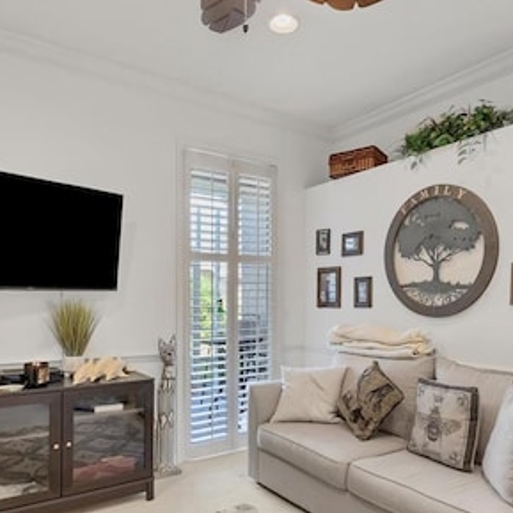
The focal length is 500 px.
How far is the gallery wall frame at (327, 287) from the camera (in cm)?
424.6
